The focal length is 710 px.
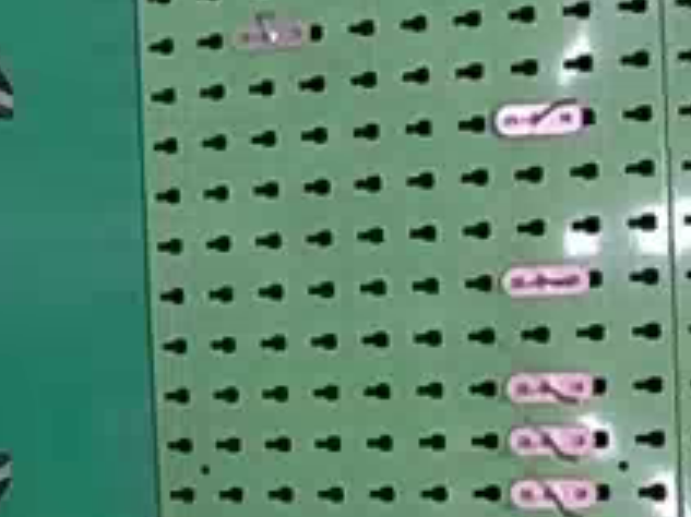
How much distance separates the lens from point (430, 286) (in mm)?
686

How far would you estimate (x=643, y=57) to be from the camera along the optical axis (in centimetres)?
67.0

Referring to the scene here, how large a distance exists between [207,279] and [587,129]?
38.0cm

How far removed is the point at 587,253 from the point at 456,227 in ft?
0.40

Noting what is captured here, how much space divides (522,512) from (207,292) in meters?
0.36

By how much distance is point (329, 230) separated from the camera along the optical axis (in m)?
0.68

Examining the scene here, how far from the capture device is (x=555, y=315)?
2.144ft

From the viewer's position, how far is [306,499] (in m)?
0.67

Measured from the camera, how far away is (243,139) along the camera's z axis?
68.7cm

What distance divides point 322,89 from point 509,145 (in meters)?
0.19

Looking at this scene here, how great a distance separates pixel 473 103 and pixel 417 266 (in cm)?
16.0

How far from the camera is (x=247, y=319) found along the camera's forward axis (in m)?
0.68

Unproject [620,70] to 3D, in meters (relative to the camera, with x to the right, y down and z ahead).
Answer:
(0.248, -0.170, 0.657)

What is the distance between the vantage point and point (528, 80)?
2.177ft

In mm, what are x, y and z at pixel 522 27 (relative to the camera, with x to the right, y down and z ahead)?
(163, -213, 668)

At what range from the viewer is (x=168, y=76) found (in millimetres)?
702

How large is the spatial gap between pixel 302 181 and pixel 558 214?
23.8cm

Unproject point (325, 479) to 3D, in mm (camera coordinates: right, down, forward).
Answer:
(-19, 211, 666)
